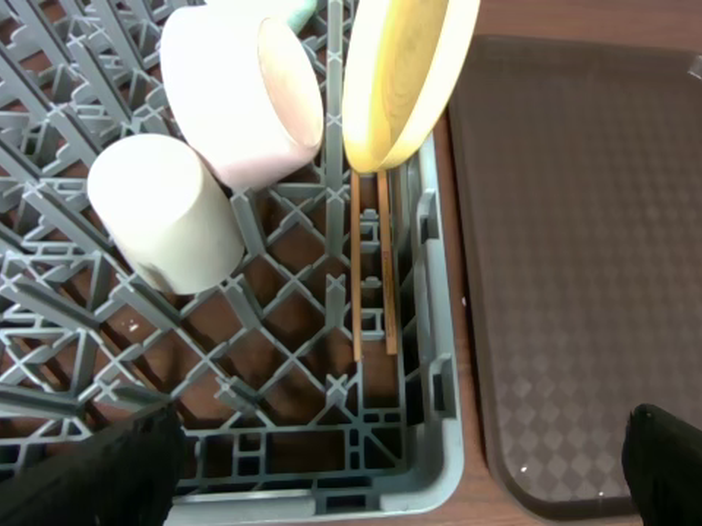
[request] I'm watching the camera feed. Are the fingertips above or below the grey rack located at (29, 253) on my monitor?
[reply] Below.
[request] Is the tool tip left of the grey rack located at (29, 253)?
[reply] No.
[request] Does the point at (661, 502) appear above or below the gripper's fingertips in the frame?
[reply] Below.
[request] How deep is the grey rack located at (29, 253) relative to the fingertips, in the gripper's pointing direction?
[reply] 22.5 cm.
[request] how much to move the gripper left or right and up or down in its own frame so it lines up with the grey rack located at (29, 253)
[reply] Left by 25.6 cm and down by 6.5 cm.
